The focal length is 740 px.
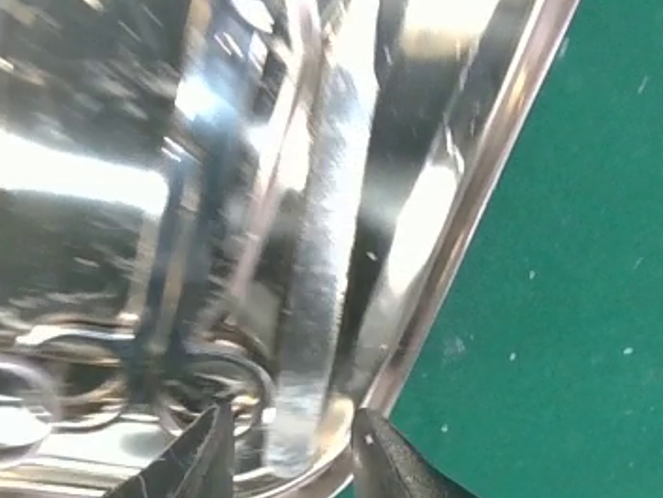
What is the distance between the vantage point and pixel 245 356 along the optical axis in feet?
0.506

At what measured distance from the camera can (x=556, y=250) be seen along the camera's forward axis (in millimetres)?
167

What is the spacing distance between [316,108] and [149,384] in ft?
0.217

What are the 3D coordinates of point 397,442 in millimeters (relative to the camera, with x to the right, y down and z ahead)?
(11, 32, 119)

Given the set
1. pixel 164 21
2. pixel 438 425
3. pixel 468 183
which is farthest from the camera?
pixel 438 425

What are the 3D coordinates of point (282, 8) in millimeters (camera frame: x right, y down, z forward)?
(-8, -40, 129)

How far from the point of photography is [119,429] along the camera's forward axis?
6.12 inches

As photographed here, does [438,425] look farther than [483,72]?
Yes

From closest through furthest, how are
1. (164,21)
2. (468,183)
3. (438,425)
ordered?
(164,21), (468,183), (438,425)

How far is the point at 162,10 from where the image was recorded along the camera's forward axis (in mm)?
125

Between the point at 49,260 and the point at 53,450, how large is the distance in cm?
4.4

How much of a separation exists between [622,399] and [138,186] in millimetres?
133

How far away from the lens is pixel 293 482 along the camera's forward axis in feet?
0.566

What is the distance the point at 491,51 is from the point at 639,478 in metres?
0.132

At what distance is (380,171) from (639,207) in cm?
6.2

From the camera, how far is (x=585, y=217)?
0.539ft

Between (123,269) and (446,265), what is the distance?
0.068 metres

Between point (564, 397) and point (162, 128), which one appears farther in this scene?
point (564, 397)

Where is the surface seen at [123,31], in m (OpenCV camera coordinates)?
(-0.035, -0.036, 0.125)

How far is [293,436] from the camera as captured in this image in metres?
0.166

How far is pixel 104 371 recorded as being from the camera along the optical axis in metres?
0.149

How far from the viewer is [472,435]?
0.606 ft
